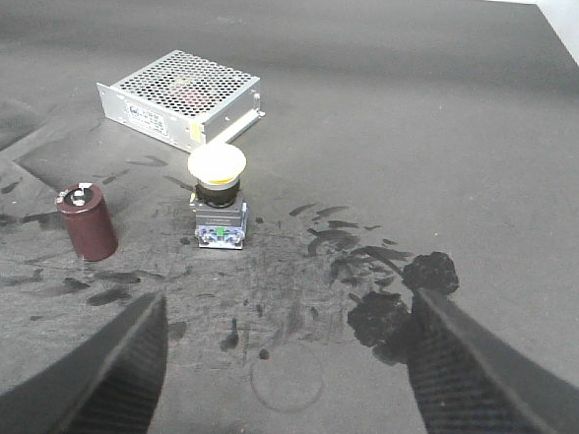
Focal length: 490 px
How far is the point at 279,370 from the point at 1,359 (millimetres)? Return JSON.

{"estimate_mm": 168}

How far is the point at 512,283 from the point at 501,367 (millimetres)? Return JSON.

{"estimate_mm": 302}

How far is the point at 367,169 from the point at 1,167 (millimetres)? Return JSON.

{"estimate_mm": 323}

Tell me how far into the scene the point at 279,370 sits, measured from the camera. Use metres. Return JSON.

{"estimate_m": 0.301}

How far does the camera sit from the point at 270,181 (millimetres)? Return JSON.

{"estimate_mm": 429}

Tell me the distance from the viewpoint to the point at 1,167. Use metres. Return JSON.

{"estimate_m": 0.428}

